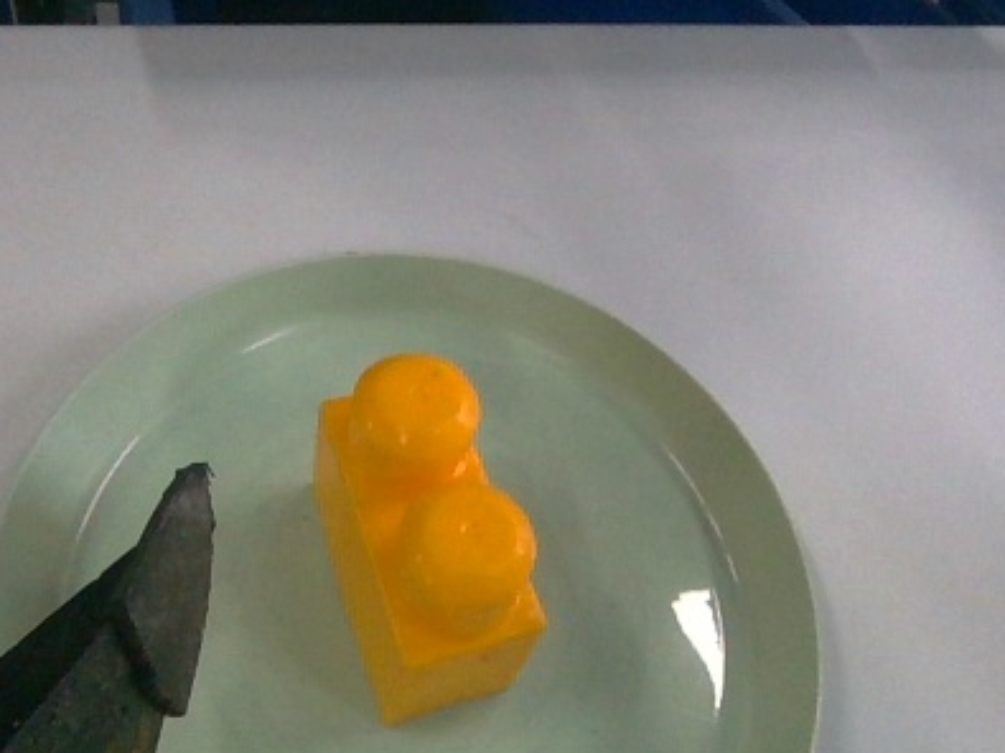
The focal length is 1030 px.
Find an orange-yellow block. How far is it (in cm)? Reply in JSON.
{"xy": [431, 543], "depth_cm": 18.9}
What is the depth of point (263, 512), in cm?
24.5
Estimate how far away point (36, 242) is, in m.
0.287
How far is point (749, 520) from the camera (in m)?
0.263
